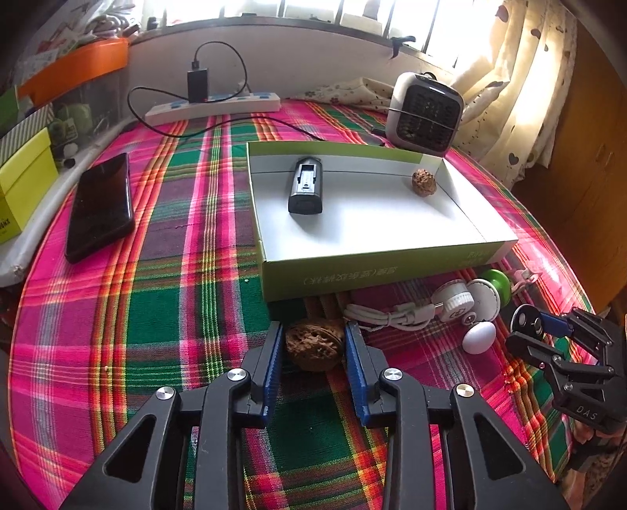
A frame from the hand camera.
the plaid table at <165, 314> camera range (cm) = 12.3
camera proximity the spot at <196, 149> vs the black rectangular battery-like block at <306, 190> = black rectangular battery-like block at <306, 190>
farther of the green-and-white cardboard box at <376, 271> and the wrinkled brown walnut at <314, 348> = green-and-white cardboard box
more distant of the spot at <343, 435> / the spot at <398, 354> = spot at <398, 354>
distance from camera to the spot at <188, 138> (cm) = 26.9
